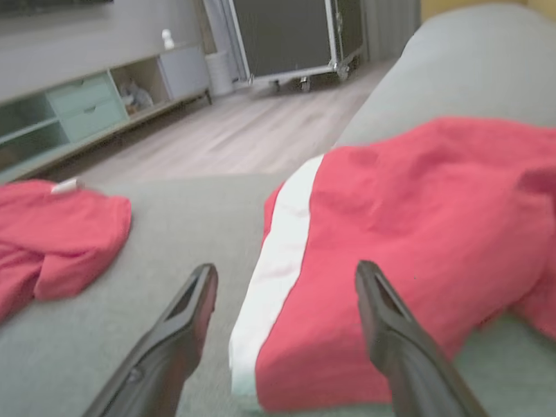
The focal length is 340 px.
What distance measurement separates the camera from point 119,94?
8.260 ft

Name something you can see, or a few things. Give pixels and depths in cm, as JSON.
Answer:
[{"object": "low cabinet", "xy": [46, 129], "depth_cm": 202.1}]

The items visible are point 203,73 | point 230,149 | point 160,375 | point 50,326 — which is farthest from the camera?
point 203,73

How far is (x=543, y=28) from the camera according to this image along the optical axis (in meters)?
1.05

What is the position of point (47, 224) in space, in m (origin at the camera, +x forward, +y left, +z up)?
(0.330, 0.223, -0.016)

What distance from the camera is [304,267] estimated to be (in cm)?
21.5

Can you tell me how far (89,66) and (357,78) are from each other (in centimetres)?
194.4

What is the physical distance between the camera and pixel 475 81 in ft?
2.10

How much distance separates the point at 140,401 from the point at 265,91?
3.18 meters

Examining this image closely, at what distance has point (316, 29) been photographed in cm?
242.3

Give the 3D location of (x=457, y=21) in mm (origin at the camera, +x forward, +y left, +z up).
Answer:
(1672, -846, 878)

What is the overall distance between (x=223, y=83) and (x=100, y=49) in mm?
1075

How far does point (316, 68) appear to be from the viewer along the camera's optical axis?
2.55 meters

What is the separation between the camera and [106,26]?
8.475 ft

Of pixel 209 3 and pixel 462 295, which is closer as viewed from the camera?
pixel 462 295

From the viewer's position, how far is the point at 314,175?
0.28 m

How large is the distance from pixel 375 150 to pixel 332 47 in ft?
7.98

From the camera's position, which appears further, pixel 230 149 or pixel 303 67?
pixel 303 67
